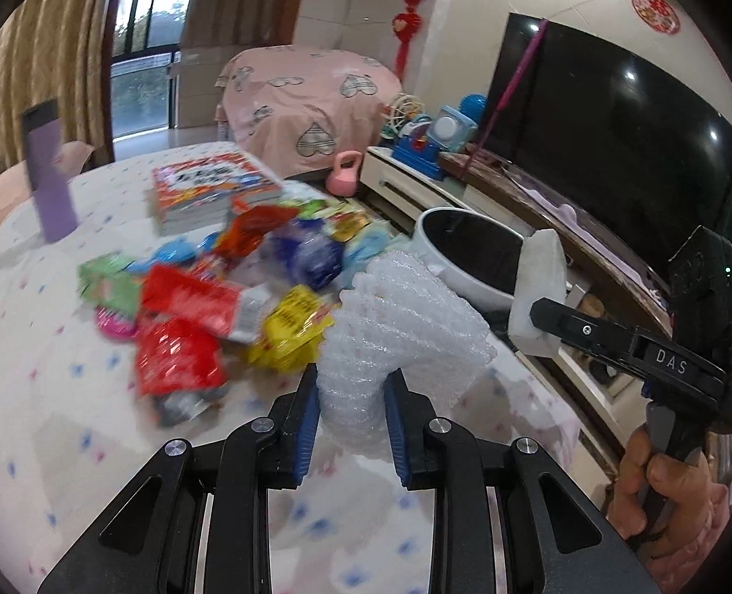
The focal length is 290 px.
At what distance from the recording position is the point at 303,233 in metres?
0.253

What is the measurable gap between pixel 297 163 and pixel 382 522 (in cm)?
148.3

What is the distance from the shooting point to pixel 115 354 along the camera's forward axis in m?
0.161

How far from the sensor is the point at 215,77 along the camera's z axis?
2.215 m

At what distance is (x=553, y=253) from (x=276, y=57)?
2064 mm

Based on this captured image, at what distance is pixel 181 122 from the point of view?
2.405 metres

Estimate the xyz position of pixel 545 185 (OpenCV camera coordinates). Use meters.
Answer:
(0.698, -0.426, 0.918)

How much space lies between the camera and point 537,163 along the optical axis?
920 millimetres

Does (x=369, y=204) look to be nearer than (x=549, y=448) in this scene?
No

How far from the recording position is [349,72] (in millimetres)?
1263

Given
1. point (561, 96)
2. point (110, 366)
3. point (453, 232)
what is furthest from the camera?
point (561, 96)

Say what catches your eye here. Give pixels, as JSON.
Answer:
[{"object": "purple bottle", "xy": [50, 189]}, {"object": "tabletop", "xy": [54, 403]}]

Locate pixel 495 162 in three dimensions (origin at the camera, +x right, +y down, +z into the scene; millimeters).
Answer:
(581, -591, 1112)

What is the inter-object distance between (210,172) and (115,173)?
0.261m

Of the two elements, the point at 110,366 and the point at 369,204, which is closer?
the point at 110,366

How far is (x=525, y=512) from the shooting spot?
4.5cm

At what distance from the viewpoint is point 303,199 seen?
0.356m

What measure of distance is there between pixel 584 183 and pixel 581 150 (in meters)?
0.123
